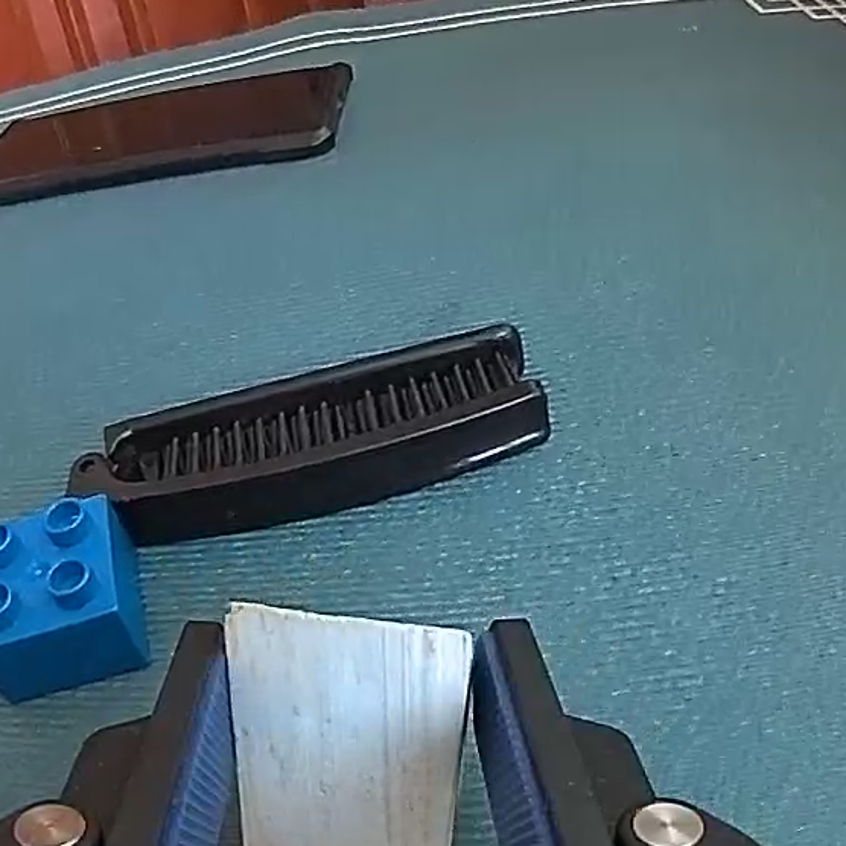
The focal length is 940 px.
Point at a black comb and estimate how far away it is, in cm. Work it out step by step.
Location: (375, 426)
Endpoints: (108, 497), (542, 385)
Span in pixels = √((542 - 108)² + (497 - 385)²) = 448 px
Real span ≈ 9.0 cm
Distance = focal length · real span / span in pixels = 940 · 9.0 / 448 = 18.9 cm
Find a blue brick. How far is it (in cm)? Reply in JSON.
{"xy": [54, 585], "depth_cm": 16.3}
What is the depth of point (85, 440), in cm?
22.7
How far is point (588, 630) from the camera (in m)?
0.16
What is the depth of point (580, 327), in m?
0.22
